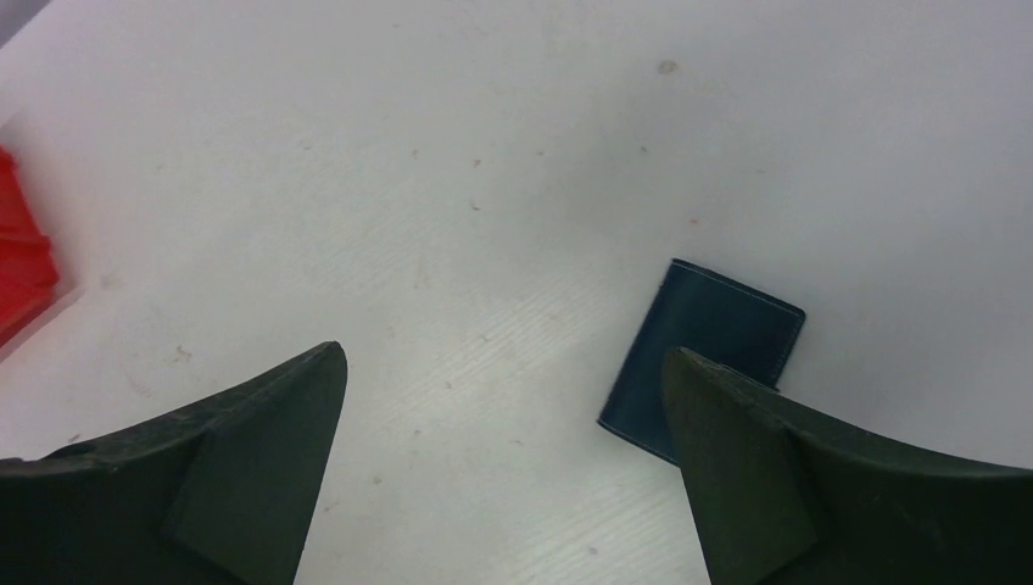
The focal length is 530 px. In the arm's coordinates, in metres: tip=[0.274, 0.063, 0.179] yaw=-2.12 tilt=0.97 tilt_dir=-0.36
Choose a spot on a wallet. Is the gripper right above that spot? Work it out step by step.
Wallet: pixel (712, 316)
Going straight down, the gripper lands at: (583, 342)
Error right in the picture ≈ 0.072 m
Error up in the picture ≈ 0.015 m
Picture right, in the arm's axes = (cos(yaw), sin(yaw)) = (cos(-2.12), sin(-2.12)) = (-0.522, -0.853)
Picture up, in the arm's axes = (-sin(yaw), cos(yaw)) = (0.853, -0.522)
Move = error right * picture right + error up * picture up = 0.072 * (-0.522, -0.853) + 0.015 * (0.853, -0.522) = (-0.025, -0.069) m
Target = tip + move = (0.274, 0.063) + (-0.025, -0.069) = (0.249, -0.006) m
Distance to move = sqrt((-0.025)^2 + (-0.069)^2) = 0.073 m
Lined up (within 0.02 m)? 0.073 >= 0.02, so no
